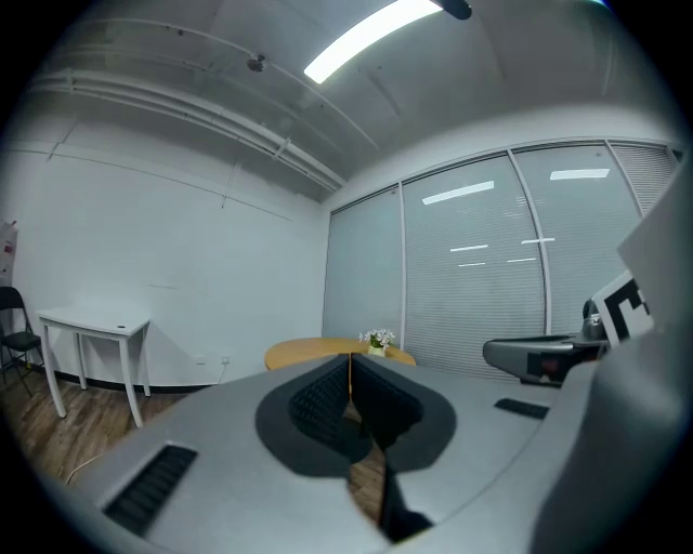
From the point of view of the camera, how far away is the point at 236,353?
144.8cm

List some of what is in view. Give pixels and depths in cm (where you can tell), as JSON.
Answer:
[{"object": "flower pot", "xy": [376, 341], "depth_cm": 99.5}, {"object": "white desk", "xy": [95, 329]}]

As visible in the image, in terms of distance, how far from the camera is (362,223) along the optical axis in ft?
5.955

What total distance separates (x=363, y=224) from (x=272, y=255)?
1128 mm

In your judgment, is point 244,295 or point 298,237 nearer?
point 244,295

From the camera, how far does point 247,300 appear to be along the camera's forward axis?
1.584 metres

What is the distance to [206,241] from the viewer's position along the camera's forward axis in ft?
4.295

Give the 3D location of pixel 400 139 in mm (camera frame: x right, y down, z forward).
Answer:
(636, -1663, 1579)

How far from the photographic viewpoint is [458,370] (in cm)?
95.5

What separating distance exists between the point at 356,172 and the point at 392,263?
141.3cm

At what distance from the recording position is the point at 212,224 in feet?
4.445

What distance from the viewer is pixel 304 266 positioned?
2155 millimetres

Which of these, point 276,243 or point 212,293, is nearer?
point 212,293

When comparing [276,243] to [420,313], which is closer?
[420,313]

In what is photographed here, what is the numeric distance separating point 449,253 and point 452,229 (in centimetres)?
20.1

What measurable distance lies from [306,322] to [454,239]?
1887mm

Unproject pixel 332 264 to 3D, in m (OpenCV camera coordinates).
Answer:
(-0.180, -0.145, 2.016)

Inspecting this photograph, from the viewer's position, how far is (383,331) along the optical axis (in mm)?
1024
